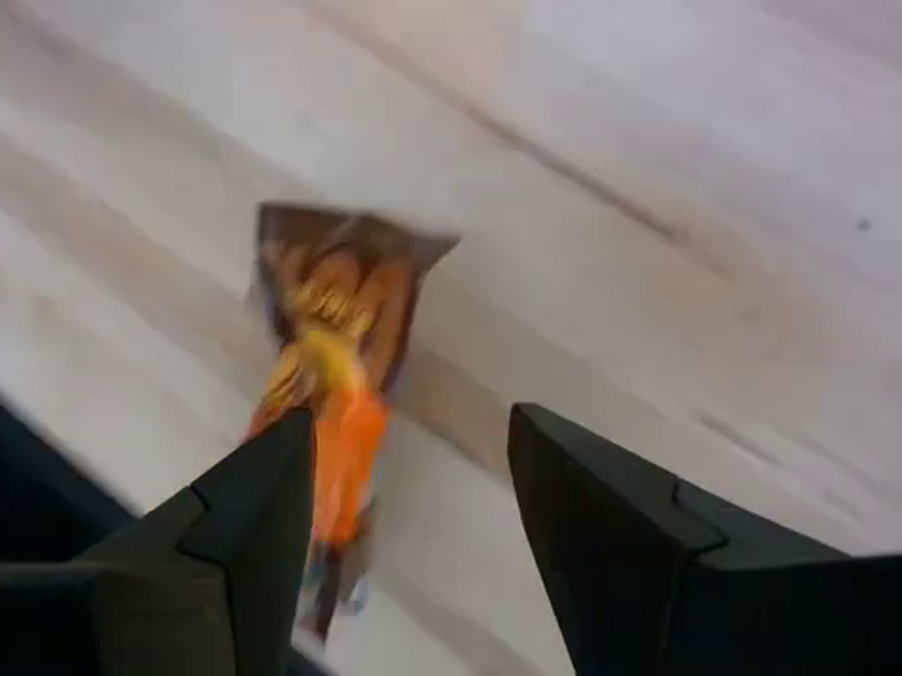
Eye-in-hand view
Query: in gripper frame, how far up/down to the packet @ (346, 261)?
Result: For the arm to point straight at the packet @ (346, 261), its up/down shift in the gripper's frame is 2.4 cm up.
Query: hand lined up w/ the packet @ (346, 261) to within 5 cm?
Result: yes
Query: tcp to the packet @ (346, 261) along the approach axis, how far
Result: Only counting the approach direction, the packet @ (346, 261) is forward of the fingertip plane by 3.3 cm.
